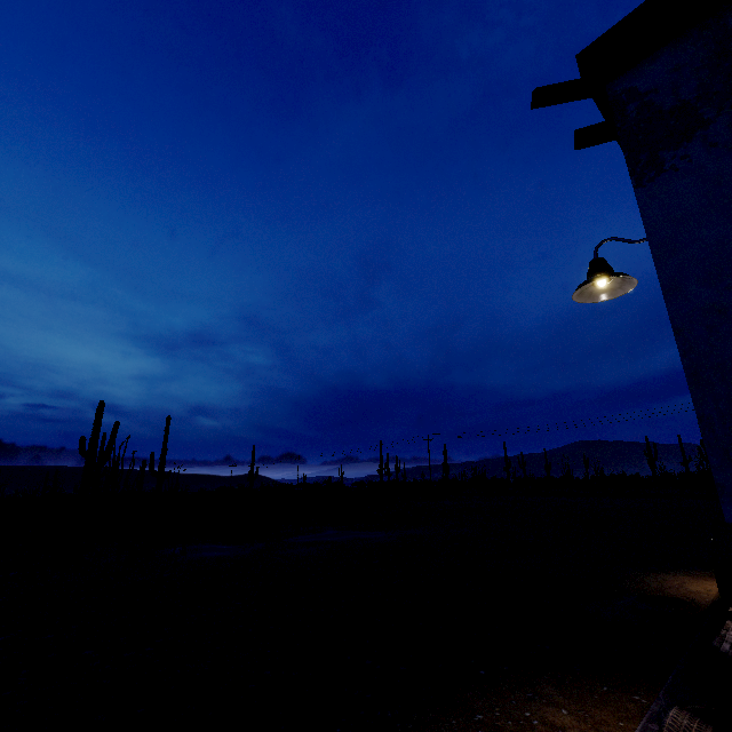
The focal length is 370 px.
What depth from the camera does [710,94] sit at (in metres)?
1.73

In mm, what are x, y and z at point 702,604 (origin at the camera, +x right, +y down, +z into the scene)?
(5155, 3650, 5602)

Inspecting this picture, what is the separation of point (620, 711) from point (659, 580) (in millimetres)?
5452

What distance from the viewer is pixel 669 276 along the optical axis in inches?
67.9

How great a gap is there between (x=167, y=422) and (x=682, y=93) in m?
45.8

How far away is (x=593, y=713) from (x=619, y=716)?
19cm

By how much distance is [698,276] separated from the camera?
1.64 meters

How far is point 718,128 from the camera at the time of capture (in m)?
1.68

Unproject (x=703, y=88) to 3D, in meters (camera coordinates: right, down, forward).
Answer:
(1.62, -1.33, 1.75)

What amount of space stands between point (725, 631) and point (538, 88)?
10.4 ft

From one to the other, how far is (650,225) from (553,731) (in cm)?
371

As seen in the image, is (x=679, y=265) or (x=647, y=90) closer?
(x=679, y=265)

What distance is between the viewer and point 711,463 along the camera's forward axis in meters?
1.50

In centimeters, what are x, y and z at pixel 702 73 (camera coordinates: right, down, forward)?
(163, -141, 177)

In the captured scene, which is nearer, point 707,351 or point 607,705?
point 707,351

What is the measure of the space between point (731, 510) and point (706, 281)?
3.15ft

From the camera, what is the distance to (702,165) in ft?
5.59

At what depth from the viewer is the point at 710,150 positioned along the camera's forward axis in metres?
1.69

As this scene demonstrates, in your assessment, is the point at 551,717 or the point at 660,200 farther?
the point at 551,717

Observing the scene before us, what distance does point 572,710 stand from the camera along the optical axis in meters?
3.11

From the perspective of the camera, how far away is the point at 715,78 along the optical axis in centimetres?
173

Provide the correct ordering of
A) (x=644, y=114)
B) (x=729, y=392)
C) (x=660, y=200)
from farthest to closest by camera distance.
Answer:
(x=644, y=114)
(x=660, y=200)
(x=729, y=392)

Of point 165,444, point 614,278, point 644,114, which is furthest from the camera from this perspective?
point 165,444
